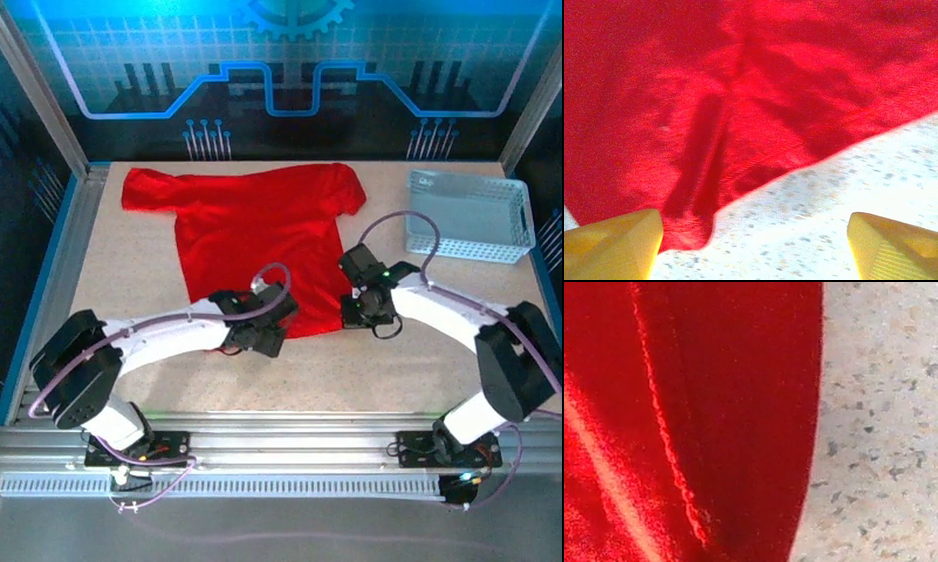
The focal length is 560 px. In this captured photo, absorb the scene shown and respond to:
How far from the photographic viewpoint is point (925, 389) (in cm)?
12.4

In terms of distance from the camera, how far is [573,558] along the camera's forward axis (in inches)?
5.16

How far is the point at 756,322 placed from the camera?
4.71 inches

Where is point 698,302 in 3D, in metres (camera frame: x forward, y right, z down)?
(0.119, -0.011, -0.025)

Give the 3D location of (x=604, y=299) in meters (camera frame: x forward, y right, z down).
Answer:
(0.118, -0.032, -0.026)

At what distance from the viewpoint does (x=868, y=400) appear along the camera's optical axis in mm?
125

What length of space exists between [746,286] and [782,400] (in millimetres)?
25

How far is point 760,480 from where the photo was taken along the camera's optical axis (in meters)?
0.12

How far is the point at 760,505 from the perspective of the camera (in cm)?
12.6

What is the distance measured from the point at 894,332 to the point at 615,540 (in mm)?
78

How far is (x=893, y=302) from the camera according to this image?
12.1 centimetres

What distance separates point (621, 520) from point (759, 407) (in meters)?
0.04

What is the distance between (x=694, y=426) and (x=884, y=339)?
45mm

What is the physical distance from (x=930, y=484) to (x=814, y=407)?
0.03 metres

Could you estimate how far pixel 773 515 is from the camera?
127 mm

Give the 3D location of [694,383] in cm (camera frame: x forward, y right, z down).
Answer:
(12.2, -1.3, -0.8)

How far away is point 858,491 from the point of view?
0.13m
